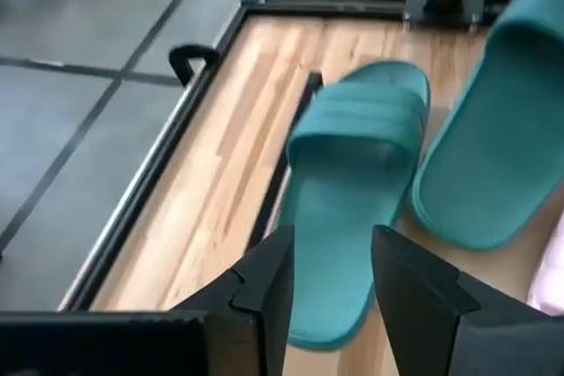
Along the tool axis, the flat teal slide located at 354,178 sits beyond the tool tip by 163 millimetres.
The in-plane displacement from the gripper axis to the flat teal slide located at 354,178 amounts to 26 millimetres to the right and 37 millimetres down.
